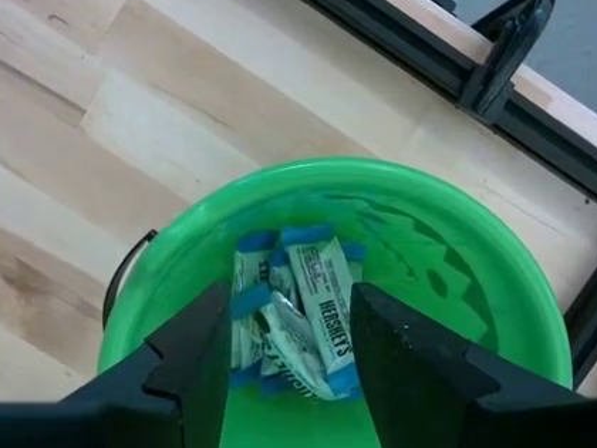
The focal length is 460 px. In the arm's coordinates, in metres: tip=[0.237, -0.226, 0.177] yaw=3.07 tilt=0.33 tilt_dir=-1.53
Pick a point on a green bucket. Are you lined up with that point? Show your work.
Green bucket: pixel (449, 260)
Where the gripper would land: (288, 254)
Offset right in the image: about 0.066 m
Offset up in the image: about 0.003 m
Image right, in the arm's axes = (cos(yaw), sin(yaw)) = (cos(3.07), sin(3.07)) = (-0.997, 0.072)
Image up, in the arm's axes = (-sin(yaw), cos(yaw)) = (-0.072, -0.997)
Move = offset right * image right + offset up * image up = 0.066 * (-0.997, 0.072) + 0.003 * (-0.072, -0.997) = (-0.066, 0.002) m
Target = tip + move = (0.237, -0.226) + (-0.066, 0.002) = (0.171, -0.224) m
Distance to move = sqrt((-0.066)^2 + 0.002^2) = 0.066 m
Lined up (within 0.02 m)? 0.066 >= 0.02, so no
